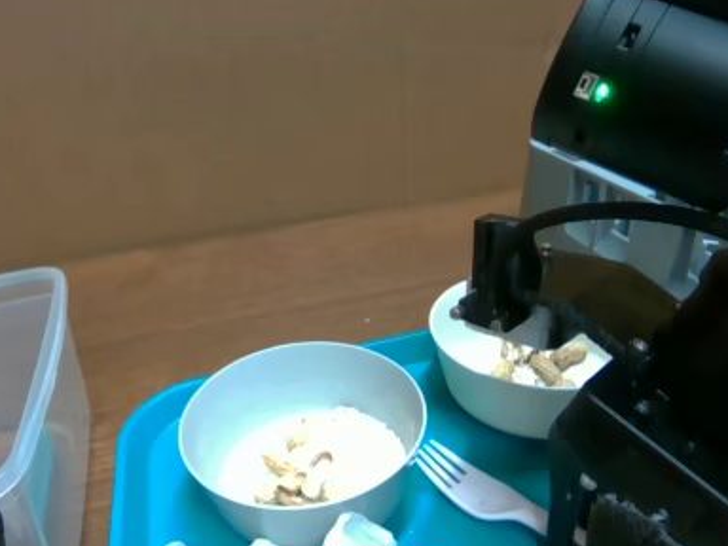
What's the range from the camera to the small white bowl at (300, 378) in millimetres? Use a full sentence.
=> From the lens, the small white bowl at (300, 378) is about 356 mm away.
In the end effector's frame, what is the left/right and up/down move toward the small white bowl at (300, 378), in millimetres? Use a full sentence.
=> The in-plane displacement from the gripper axis to the small white bowl at (300, 378) amounts to 3 mm to the right and 126 mm down.
